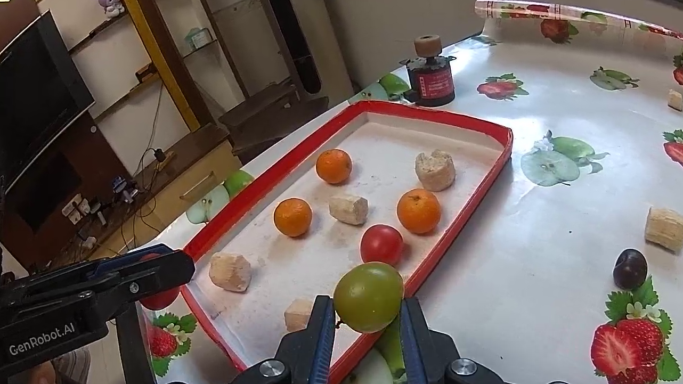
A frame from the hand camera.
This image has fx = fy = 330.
Prompt: If the arm adds an item to the right end of the row formed by the dark plum and the small chunk at (434,170), which one does it go next to, the small chunk at (434,170) or the dark plum?
Response: The dark plum.

Prompt: Does the dark plum come after or before the image centre in a left-to-right scan?
Response: After.

Prompt: Which is safer from a crop that removes the top part of the photo, the dark plum or the small chunk at (434,170)?
Response: The dark plum.

Prompt: If this were one lens of a stereo pair, which would show the smaller disparity between left and right images: the dark plum or the small chunk at (434,170)?
Response: The small chunk.

Prompt: Should I tell a person facing the camera to turn to their right from the green fruit at (369,293) to find the beige chunk at (229,271)?
Response: Yes.

